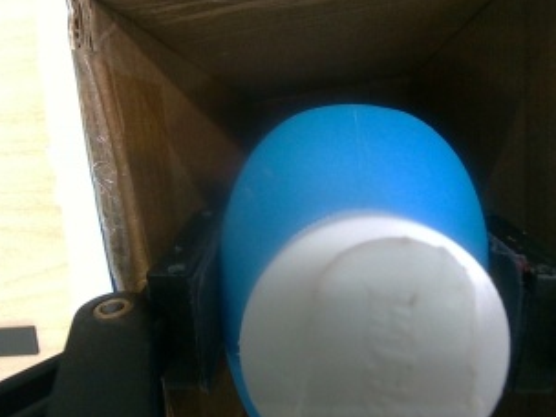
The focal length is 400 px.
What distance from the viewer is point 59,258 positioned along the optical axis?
0.923 ft

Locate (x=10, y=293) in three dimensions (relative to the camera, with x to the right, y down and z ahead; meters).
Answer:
(-0.190, 0.061, 0.294)

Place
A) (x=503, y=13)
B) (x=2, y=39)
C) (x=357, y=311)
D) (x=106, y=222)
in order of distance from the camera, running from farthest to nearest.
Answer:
(x=2, y=39) → (x=503, y=13) → (x=106, y=222) → (x=357, y=311)

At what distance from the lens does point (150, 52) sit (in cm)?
9.8

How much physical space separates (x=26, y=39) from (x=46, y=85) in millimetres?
32

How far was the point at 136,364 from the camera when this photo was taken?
0.059 m

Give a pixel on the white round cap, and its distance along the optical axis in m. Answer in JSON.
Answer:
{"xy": [355, 260], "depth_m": 0.056}

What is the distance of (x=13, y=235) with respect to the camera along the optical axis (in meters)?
0.287

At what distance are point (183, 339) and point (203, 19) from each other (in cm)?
6.0

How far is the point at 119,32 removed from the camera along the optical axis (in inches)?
3.29

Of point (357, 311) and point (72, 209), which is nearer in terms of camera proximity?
point (357, 311)

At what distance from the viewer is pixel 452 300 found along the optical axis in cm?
5.5

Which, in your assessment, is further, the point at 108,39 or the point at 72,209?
the point at 72,209

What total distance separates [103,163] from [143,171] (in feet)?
0.039

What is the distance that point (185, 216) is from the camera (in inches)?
3.70

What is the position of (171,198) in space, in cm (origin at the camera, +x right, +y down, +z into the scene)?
(-2.3, -0.2, 8.7)

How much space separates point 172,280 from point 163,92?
0.055 metres

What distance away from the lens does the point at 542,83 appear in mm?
85
